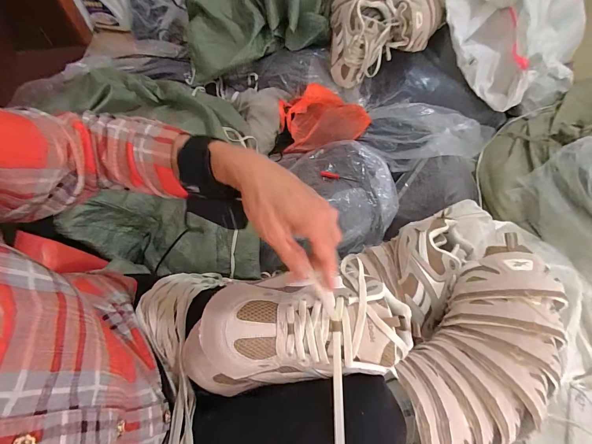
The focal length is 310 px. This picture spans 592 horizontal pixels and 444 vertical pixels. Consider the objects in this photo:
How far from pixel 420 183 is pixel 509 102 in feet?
1.259

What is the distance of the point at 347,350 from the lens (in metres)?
0.327

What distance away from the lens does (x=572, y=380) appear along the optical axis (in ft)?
2.264

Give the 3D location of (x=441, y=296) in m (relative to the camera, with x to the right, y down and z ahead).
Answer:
(0.239, 0.123, 0.511)

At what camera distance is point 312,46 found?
3.259ft

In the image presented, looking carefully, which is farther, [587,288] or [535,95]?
[535,95]

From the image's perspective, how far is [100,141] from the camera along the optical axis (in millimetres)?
303

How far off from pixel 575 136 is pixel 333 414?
1003 millimetres

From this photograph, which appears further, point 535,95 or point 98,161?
point 535,95

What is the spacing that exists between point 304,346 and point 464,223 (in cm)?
59.6

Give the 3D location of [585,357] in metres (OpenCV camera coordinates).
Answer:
(0.638, 0.300, 0.685)

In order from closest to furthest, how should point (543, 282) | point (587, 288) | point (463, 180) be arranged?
1. point (543, 282)
2. point (587, 288)
3. point (463, 180)

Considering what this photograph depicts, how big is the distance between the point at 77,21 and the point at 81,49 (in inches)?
3.70

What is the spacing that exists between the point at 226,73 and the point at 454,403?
103.1 centimetres

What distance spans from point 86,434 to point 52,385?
40 millimetres

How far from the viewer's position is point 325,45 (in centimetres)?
97.7

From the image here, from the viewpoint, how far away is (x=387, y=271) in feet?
1.800

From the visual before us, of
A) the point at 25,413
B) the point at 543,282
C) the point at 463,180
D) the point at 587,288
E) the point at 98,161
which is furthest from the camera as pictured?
the point at 463,180

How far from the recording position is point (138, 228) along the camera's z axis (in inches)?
30.07

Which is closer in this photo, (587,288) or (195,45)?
(587,288)

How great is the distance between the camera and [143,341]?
1.177 feet

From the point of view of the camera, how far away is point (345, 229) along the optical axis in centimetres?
76.6

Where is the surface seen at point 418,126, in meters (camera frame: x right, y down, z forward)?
(0.373, -0.291, 0.946)
